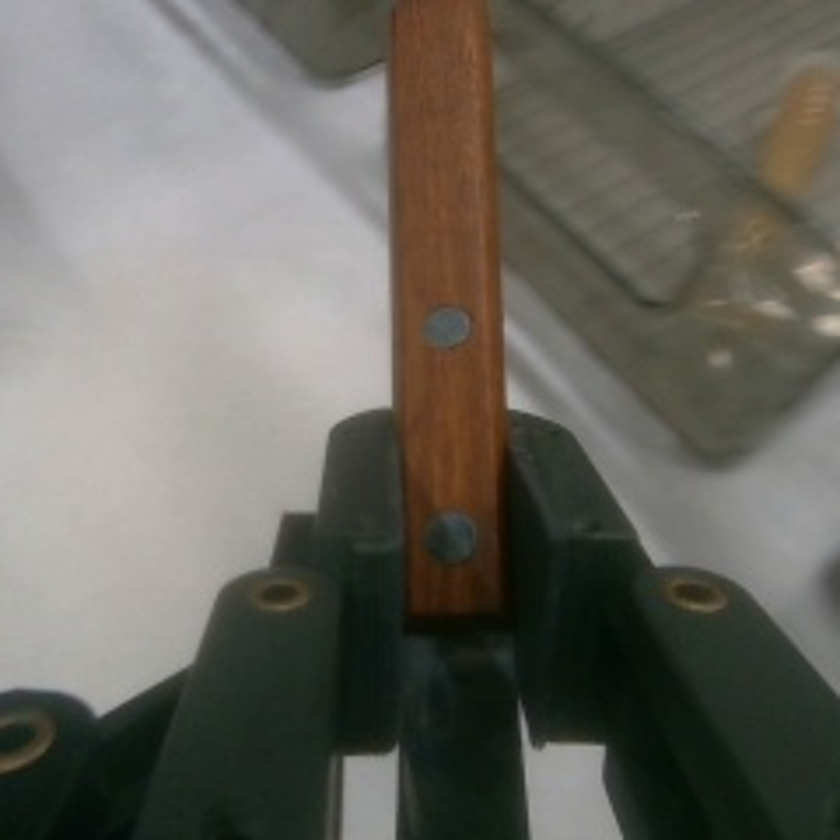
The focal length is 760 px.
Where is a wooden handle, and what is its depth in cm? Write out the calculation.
Pixel: (442, 141)
Edge pixels: (393, 314), (502, 310)
Apparent size = √((502 − 393)² + (314 − 310)²) = 109 px
Physical size ≈ 1.3 cm
Depth = focal length × physical size ÷ apparent size = 760 × 1.3 ÷ 109 = 9.1 cm
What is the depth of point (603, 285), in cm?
19.3
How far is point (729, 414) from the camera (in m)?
0.180
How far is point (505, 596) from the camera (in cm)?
8.3
